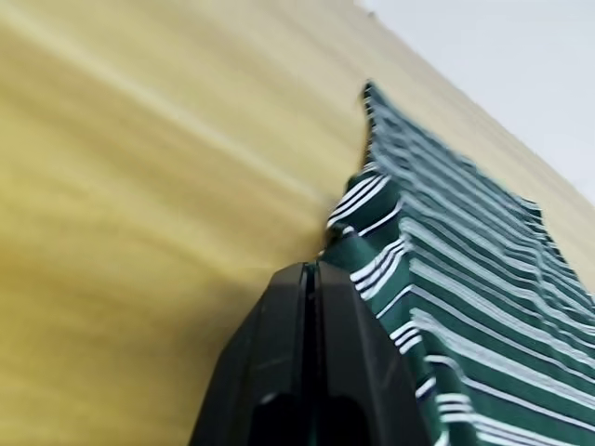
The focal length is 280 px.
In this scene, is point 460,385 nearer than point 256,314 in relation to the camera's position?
No

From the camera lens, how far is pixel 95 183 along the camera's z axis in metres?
0.097

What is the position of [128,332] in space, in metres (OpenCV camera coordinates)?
(-0.049, 0.026, 0.080)

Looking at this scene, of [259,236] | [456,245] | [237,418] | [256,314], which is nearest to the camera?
[237,418]

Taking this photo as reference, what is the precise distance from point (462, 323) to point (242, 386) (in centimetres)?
14.5

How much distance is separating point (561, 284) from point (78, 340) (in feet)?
1.278

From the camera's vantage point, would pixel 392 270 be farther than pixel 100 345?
Yes

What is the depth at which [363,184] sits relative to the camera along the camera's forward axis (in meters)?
0.181

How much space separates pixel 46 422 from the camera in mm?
63

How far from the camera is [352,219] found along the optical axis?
157mm

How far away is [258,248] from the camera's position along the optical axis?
4.73 inches

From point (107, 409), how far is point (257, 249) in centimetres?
6.9

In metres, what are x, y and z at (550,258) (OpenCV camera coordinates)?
(0.282, 0.020, 0.317)

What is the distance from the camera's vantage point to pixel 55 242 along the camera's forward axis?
8.2cm

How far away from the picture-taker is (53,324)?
0.239ft

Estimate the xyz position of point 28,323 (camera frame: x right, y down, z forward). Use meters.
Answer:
(-0.069, 0.021, 0.070)

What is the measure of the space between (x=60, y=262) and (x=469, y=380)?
0.175 meters

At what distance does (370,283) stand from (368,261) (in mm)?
11

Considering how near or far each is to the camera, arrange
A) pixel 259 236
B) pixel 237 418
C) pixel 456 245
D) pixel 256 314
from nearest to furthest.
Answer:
pixel 237 418
pixel 256 314
pixel 259 236
pixel 456 245

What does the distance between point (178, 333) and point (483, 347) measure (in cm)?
16.4

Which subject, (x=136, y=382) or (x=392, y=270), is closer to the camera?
(x=136, y=382)

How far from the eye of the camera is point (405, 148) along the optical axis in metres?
0.265

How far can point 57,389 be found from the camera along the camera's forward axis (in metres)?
0.067
